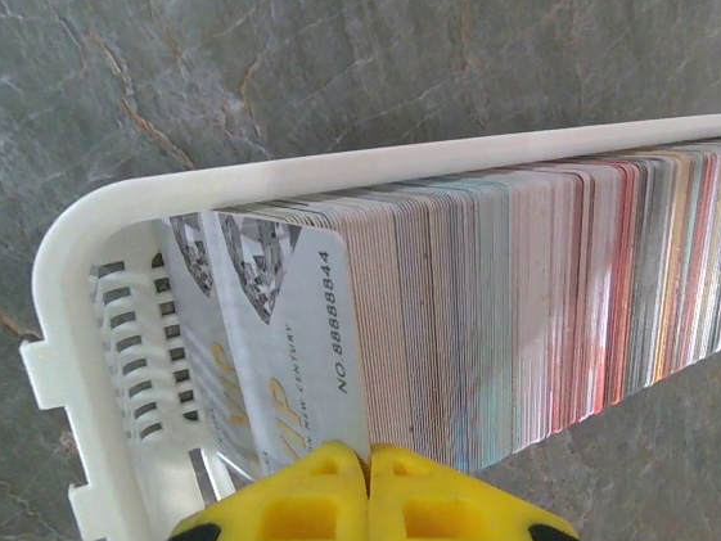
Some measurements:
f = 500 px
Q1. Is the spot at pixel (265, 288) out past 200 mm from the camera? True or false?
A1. False

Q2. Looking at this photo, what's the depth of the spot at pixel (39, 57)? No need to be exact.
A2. 12 cm

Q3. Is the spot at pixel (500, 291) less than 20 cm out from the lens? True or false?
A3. True

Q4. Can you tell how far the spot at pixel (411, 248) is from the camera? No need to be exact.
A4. 11 cm

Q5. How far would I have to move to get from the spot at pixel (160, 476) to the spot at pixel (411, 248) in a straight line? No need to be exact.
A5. 11 cm

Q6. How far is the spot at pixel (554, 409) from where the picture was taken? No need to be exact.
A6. 15 cm

